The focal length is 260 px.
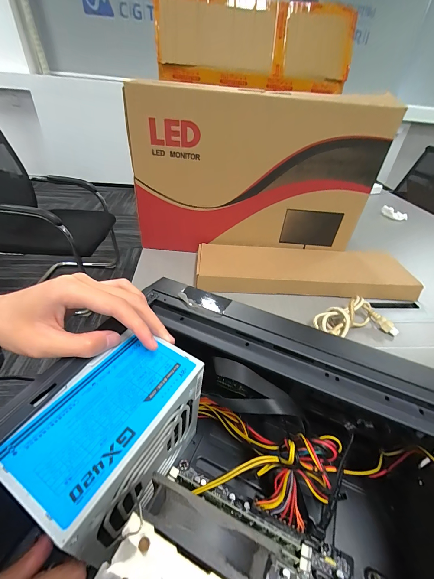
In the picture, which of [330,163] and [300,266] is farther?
[300,266]

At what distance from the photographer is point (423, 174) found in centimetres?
168.6

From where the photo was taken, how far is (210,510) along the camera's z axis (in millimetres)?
162

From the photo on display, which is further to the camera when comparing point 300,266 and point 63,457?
point 300,266

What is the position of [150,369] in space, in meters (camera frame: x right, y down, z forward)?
(-0.058, 0.069, 0.222)

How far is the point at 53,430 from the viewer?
17.8 centimetres

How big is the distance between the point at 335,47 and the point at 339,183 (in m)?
0.566

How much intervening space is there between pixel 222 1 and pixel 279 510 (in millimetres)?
1121

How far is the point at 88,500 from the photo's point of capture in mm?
151

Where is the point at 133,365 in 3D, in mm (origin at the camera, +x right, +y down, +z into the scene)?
(-73, 67, 224)

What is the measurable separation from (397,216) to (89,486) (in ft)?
4.284

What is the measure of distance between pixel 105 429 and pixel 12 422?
6.2 centimetres

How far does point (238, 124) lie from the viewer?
526mm

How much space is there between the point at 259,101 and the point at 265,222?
0.253m

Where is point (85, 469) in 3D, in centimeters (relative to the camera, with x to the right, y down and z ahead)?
(-8.4, 11.4, 16.3)

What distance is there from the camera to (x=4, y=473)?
15.7 cm

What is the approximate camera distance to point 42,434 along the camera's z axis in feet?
0.575

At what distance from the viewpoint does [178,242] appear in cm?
71.1

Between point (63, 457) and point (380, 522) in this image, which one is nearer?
point (63, 457)

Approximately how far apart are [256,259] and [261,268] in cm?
3.3

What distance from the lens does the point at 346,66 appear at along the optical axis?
840 mm

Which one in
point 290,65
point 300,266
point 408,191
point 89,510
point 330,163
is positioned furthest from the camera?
point 408,191

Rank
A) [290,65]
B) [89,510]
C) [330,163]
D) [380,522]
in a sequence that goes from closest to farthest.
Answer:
[89,510]
[380,522]
[330,163]
[290,65]
